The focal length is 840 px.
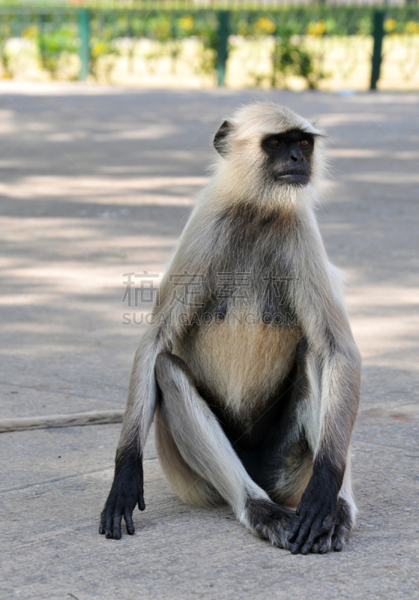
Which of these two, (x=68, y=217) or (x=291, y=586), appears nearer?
(x=291, y=586)

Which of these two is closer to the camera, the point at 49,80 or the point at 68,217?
the point at 68,217

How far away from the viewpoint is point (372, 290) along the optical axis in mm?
5672

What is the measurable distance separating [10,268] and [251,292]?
12.2ft

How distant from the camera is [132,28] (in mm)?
18844

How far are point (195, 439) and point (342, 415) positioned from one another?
1.62 ft

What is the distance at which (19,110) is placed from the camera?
43.6 ft

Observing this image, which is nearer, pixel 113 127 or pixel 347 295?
pixel 347 295

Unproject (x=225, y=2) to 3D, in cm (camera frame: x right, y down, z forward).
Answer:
(59, -1115, 3133)

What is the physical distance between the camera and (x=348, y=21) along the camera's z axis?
60.6 ft

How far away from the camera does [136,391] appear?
286 cm

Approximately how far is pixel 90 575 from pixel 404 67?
18.1 m

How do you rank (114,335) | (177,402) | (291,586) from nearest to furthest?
1. (291,586)
2. (177,402)
3. (114,335)

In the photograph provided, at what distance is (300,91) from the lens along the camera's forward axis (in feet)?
53.2

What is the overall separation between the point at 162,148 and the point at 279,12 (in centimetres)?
923

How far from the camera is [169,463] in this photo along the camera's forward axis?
9.62 ft

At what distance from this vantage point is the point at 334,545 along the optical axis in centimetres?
258

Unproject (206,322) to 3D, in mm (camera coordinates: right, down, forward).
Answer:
(-11, 78, 2955)

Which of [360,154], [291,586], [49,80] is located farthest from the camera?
[49,80]

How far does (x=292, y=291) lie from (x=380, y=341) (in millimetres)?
2009

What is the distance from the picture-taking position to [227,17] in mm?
17359

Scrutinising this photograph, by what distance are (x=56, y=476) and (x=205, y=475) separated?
649 mm

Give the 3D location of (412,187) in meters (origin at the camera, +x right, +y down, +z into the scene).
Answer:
(2.18, -1.21, 8.97)
